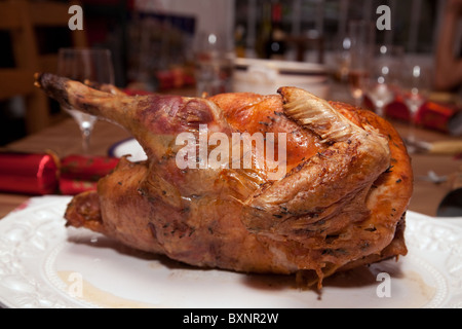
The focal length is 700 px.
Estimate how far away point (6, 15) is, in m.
1.44
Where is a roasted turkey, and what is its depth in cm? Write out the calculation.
Location: (248, 199)
Opposite edges: (36, 82), (409, 199)
Size in pixels = sqrt((409 - 36)^2 + (199 - 82)^2) = 391 px
Physical size: about 44.9 cm
Depth = focal length * physical size / size in pixels = 700 * 44.9 / 391 = 80.4 cm
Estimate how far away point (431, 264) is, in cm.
85.5
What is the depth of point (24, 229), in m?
0.88
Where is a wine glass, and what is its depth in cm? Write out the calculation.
Location: (85, 73)
Opposite edges: (84, 152), (85, 48)
Size in pixels = sqrt((85 - 84)^2 + (152 - 48)^2) = 104 px
Physical size: about 16.9 cm
Depth = focal length * physical size / size in pixels = 700 * 16.9 / 104 = 113.7 cm
